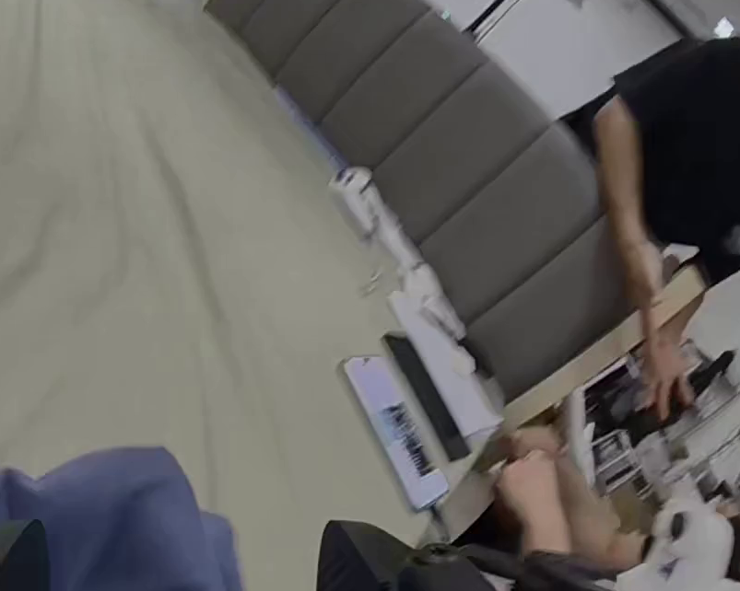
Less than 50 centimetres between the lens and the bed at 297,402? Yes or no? yes
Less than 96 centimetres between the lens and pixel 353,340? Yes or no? yes
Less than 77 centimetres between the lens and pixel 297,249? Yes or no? yes
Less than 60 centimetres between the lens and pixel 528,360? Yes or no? no
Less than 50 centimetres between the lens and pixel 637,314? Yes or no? no
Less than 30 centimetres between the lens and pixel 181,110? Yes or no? no
